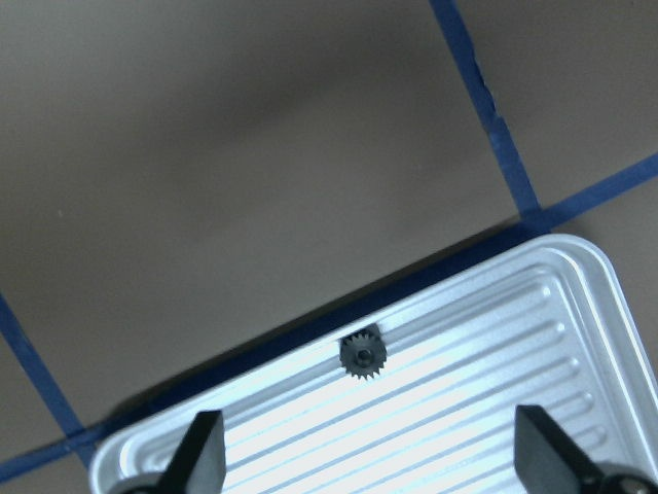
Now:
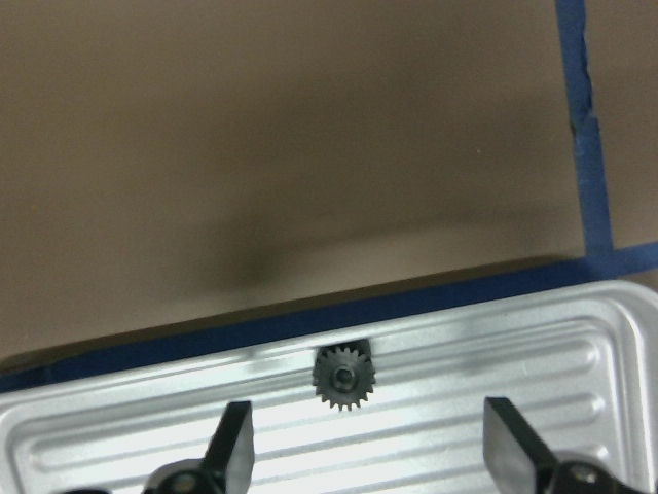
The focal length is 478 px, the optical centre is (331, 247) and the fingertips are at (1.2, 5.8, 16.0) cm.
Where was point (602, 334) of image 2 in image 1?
[550, 275]
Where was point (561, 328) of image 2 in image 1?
[517, 278]
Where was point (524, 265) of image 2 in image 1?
[478, 239]
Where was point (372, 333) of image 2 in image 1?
[377, 318]
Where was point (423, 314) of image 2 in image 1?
[410, 295]
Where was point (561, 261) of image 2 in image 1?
[504, 230]
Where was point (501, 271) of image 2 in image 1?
[461, 248]
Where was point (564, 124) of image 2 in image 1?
[479, 128]
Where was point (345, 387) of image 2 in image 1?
[365, 363]
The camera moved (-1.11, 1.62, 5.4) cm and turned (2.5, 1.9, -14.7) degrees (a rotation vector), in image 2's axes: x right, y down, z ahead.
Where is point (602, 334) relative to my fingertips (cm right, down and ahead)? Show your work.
In image 1: (550, 275)
Lens distortion: small
With the camera's turn undone = (550, 275) rotated by (-2.5, -1.9, 14.7) degrees = (516, 348)
Shift in x = 516 - 602 = -86 px
Pixels from centre = 516 - 331 = 185 px
Depth = (focal length · move right - pixels from centre · move ahead) / shift = (478 · (-1.11) - 185 · 5.4) / (-86) = (-530.58 - 999) / (-86) = -1529.58 / (-86) = 17.8 cm
Right of the camera = (x - centre x) · depth / focal length = (602 - 331) · 17.8 / 478 = 10.1 cm
Down from the camera = (y - centre y) · depth / focal length = (334 - 247) · 17.8 / 478 = 3.2 cm
Offset = (right, down, depth) - fingertips = (10.1, 3.2, 17.8) - (1.2, 5.8, 16.0) = (8.9, -2.6, 1.8) cm
Between the fingers? no
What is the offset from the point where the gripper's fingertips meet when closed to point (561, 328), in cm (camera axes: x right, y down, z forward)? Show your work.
In image 1: (517, 278)
Lens distortion: small
With the camera's turn undone = (517, 278) rotated by (-2.5, -1.9, 14.7) degrees = (484, 342)
Shift in x = 484 - 561 = -77 px
Pixels from centre = 484 - 331 = 153 px
Depth = (focal length · move right - pixels from centre · move ahead) / shift = (478 · (-1.11) - 153 · 5.4) / (-77) = (-530.58 - 826.2) / (-77) = -1356.78 / (-77) = 17.6 cm
Right of the camera = (x - centre x) · depth / focal length = (561 - 331) · 17.6 / 478 = 8.5 cm
Down from the camera = (y - centre y) · depth / focal length = (328 - 247) · 17.6 / 478 = 3.0 cm
Offset = (right, down, depth) - fingertips = (8.5, 3.0, 17.6) - (1.2, 5.8, 16.0) = (7.3, -2.8, 1.6) cm
Between the fingers? no
